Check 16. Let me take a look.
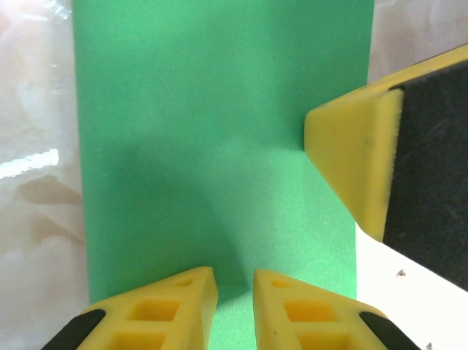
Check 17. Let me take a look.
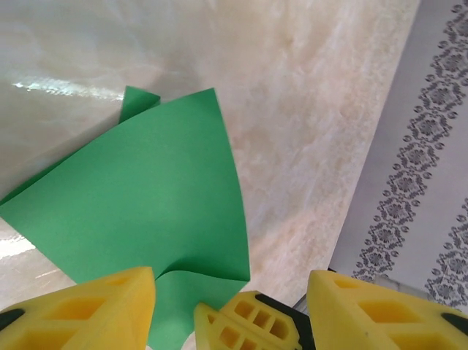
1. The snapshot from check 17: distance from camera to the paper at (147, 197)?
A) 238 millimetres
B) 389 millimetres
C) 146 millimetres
C
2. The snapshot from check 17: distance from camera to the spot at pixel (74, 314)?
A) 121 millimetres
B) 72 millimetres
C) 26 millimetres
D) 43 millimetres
B
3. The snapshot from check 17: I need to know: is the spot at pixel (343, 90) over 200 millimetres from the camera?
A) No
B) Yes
B
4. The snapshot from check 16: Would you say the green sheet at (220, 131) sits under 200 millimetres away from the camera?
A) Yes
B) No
A
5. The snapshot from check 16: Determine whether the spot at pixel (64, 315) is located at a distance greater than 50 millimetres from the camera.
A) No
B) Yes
B
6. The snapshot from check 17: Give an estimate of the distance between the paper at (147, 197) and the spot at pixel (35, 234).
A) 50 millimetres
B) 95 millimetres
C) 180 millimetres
A
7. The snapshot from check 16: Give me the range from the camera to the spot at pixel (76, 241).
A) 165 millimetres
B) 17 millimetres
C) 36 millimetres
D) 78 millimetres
D
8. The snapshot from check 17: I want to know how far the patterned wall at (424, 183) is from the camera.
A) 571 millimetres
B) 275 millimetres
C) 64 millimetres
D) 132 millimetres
A
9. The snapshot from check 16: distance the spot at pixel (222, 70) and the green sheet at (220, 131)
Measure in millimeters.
17 millimetres.
